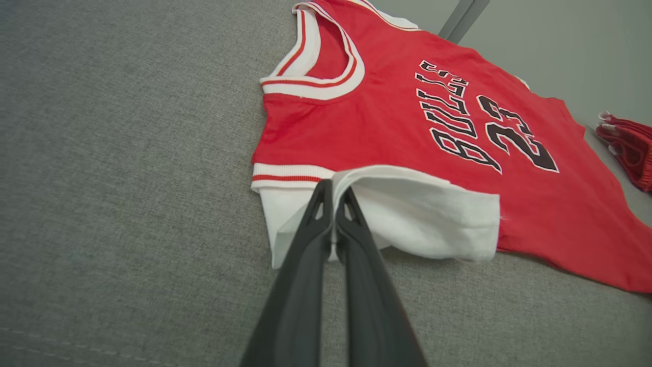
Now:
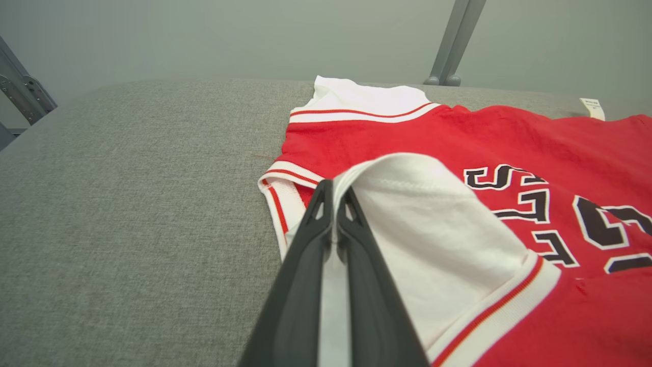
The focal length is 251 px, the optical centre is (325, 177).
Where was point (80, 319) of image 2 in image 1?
[168, 22]
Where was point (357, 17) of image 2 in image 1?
out of view
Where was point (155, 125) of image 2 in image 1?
out of view
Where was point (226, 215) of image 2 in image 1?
[270, 19]
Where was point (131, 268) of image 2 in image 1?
[204, 15]
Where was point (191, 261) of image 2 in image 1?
[245, 27]
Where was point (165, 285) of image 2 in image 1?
[228, 29]
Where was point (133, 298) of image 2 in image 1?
[205, 27]
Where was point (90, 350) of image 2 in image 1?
[175, 36]
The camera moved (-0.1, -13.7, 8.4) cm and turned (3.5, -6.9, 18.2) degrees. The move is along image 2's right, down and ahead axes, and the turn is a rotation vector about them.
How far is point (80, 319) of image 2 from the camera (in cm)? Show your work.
Same point in image 1: (168, 22)
Lens distortion: too large to triangulate
Depth by eye ≈ 11.8 cm
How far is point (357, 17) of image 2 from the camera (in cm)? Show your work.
Same point in image 1: out of view, so can't triangulate
Depth by eye ≈ 46.7 cm
